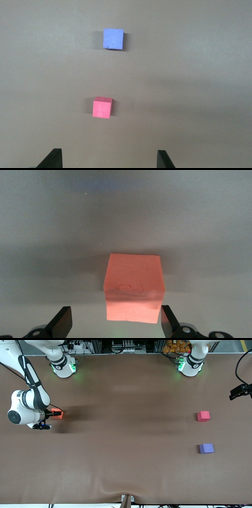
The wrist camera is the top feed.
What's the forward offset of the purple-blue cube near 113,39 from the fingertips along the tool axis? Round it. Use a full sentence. Measured along the approach axis, the fingertips are short of the purple-blue cube near 113,39 by 36 cm.
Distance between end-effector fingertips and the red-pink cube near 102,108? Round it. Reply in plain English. Straight-line range from the fingertips to the red-pink cube near 102,108: 40 cm.
